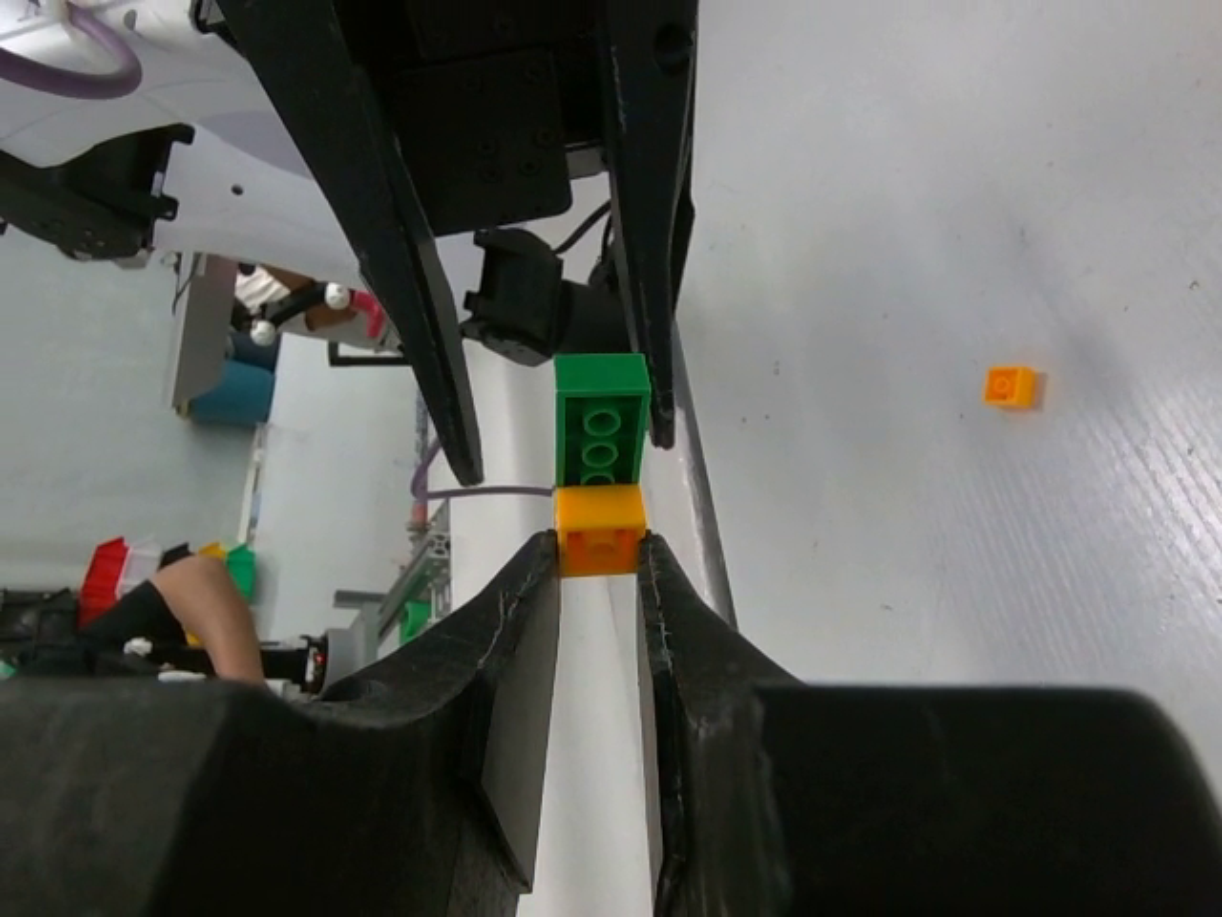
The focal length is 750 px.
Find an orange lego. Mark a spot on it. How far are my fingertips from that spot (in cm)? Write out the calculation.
Where the fingertips would meet: pixel (599, 548), depth ≈ 14.9 cm
Orange lego: pixel (600, 520), depth ≈ 13.6 cm
Ahead = object depth - fingertip depth = 13.6 - 14.9 = -1.3 cm
Right of the fingertips ≈ 0.1 cm
Down from the fingertips ≈ -0.7 cm
Straight-line distance = √(ahead² + right² + down²) = √((-1.3)² + 0.1² + (-0.7)²) = 1.5 cm
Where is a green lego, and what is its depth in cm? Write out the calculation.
Pixel: (600, 386)
Opposite edges: (557, 420), (647, 419)
Size in the image = √((647 - 557)² + (420 - 419)²) = 90 px
Actual size ≈ 1.5 cm
Depth = focal length × actual size / size in the image = 750 × 1.5 / 90 = 12.5 cm
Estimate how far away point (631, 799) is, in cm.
3.1
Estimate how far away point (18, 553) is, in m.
2.168
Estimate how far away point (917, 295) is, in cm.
37.0
